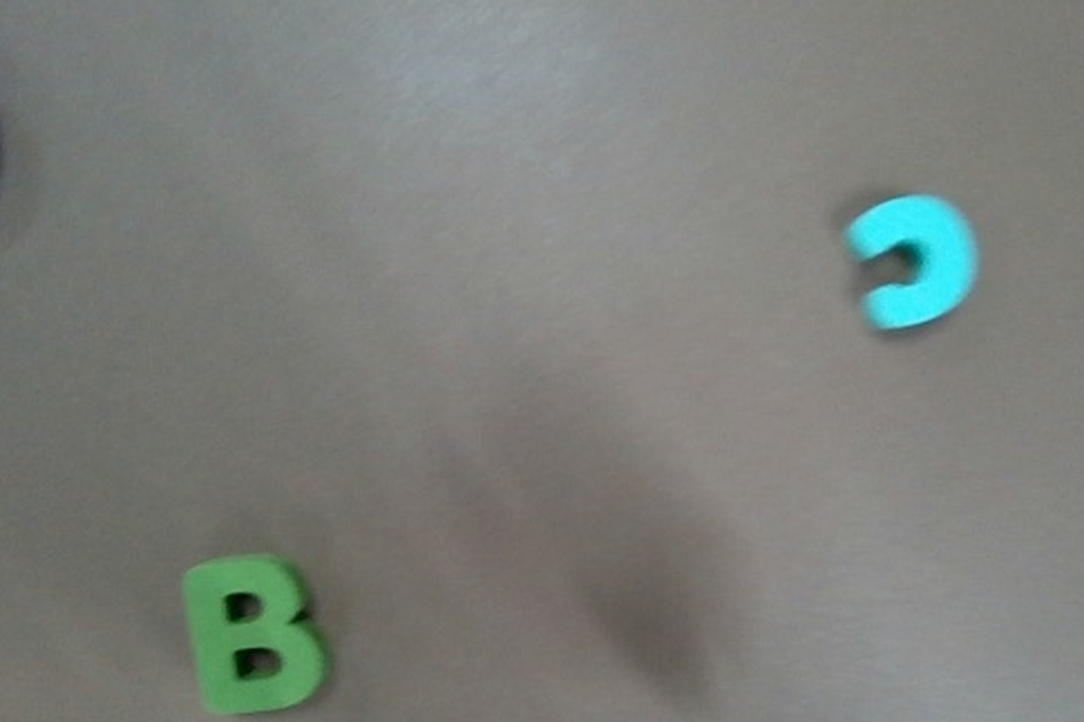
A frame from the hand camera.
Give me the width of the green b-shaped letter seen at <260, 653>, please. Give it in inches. 0.9 inches
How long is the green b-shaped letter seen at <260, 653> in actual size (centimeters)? 3.2 centimeters
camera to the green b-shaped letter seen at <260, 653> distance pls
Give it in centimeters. 17.8 centimeters
